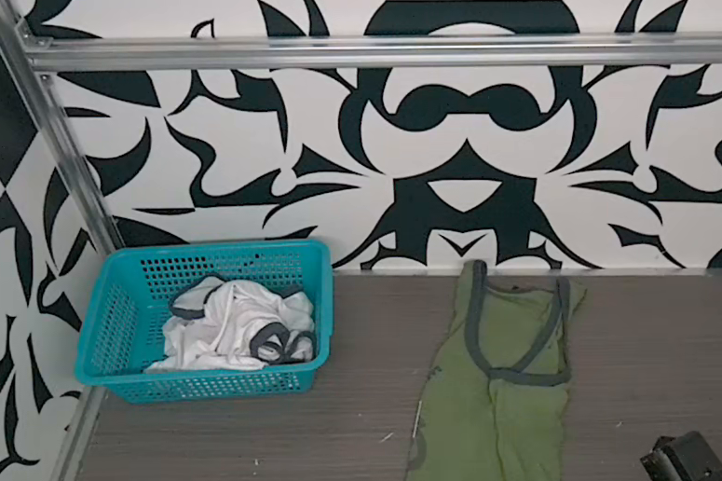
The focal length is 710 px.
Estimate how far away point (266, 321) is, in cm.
97.0
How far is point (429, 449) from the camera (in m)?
1.01
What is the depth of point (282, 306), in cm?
105.8
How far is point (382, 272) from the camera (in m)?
1.27
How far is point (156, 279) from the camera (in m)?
1.15
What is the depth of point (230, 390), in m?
1.05
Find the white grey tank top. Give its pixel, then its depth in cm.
(213, 323), 103.3 cm
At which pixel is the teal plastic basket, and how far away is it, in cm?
(127, 302), 112.7 cm
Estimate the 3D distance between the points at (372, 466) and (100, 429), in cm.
44.1
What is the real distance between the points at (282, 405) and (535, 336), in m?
0.41
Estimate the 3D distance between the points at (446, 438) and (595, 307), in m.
0.40
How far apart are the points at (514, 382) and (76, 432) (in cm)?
68.2
